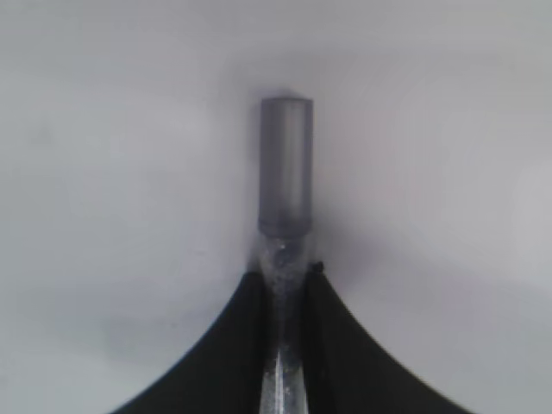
the silver colored glue pen at [285, 165] or pixel [123, 344] in front	silver colored glue pen at [285, 165]
pixel [359, 215] or pixel [252, 336] in front	pixel [252, 336]
pixel [92, 379] or pixel [191, 149] in front	pixel [191, 149]
measured distance pixel [359, 215] to pixel [123, 344] (centimetres)	8
camera depth of pixel [345, 216] (centimetres)	11
pixel [221, 107] depth (centimetres)	10
